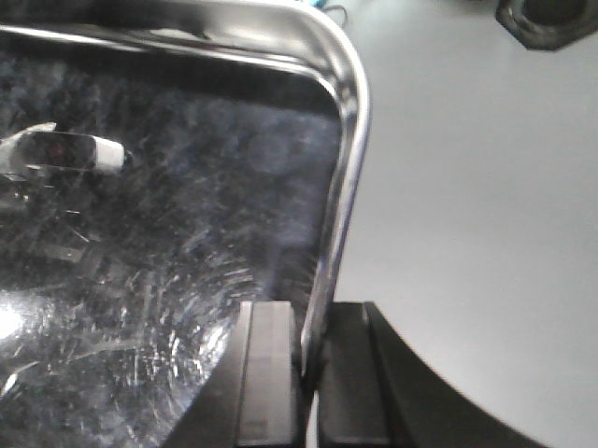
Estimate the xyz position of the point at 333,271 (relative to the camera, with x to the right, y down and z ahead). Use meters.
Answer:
(0.011, 0.019, 0.143)

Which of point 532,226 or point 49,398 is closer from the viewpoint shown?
point 49,398

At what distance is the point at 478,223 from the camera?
3.421ft

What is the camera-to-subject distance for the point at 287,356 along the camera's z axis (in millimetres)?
95

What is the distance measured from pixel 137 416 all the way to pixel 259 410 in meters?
0.108

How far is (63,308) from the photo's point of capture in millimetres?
183

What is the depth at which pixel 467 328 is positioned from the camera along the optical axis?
101.4cm

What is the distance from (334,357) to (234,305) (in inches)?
3.15

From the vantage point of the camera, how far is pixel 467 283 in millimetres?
1023

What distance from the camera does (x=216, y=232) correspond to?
0.179m

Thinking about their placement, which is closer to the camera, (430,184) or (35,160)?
(35,160)

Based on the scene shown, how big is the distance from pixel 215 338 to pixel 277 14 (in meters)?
0.122

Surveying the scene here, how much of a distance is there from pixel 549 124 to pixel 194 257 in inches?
43.20

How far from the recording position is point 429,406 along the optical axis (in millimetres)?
72

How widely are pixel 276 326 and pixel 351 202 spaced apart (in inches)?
2.92

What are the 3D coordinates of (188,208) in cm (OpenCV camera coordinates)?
(-4.4, 0.0, 18.5)

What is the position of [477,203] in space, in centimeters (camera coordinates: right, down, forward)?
(40.5, -1.0, 105.0)

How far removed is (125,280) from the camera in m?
0.182

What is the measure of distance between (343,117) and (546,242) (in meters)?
1.005

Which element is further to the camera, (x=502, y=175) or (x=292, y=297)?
(x=502, y=175)

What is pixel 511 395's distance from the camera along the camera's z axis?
0.978m
